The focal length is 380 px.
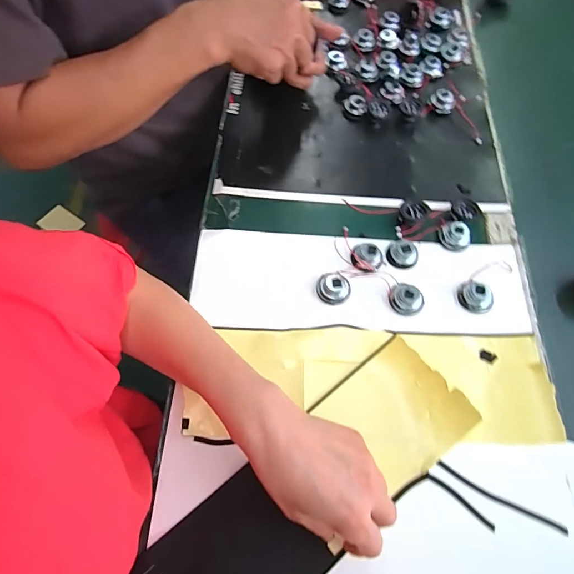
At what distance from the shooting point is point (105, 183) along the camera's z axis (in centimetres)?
60.6

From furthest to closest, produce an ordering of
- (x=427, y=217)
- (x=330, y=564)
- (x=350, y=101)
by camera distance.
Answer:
(x=350, y=101), (x=427, y=217), (x=330, y=564)

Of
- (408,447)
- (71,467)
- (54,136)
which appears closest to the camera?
(71,467)

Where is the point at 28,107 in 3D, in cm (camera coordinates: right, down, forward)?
(-25.8, -17.9, 37.2)

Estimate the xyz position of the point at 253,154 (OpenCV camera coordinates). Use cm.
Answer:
(-4.5, -17.7, 50.0)

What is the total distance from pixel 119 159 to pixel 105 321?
0.37 m

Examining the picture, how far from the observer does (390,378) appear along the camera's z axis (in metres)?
0.38

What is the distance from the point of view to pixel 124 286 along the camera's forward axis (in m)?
0.33

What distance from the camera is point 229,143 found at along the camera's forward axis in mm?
508

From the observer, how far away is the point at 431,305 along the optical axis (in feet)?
1.39

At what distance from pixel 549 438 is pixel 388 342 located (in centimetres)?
16.8

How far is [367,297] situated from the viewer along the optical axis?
41.9 centimetres

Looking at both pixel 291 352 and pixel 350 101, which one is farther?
pixel 350 101

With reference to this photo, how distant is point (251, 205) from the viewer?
469 millimetres

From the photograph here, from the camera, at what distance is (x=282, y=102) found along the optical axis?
54.2 centimetres

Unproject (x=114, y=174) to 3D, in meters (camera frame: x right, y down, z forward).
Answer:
(-0.275, -0.179, 0.596)

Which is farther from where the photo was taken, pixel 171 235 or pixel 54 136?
pixel 171 235

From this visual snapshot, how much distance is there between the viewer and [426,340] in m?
0.41

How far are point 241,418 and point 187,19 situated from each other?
0.40 m

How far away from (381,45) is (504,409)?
556 mm

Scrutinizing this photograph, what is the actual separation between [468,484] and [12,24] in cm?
58.7

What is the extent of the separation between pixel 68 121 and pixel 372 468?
442mm

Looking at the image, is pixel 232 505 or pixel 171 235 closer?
pixel 232 505
